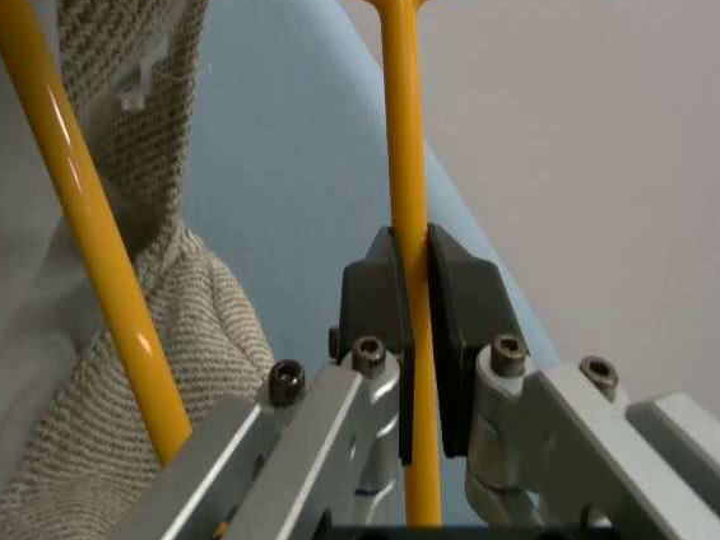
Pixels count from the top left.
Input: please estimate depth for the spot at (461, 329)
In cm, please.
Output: 9.7
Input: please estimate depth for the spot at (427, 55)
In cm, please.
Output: 57.1
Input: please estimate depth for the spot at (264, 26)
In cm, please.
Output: 51.3
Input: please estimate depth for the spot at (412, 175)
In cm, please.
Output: 12.5
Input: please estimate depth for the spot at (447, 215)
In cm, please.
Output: 53.0
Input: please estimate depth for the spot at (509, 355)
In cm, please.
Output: 8.6
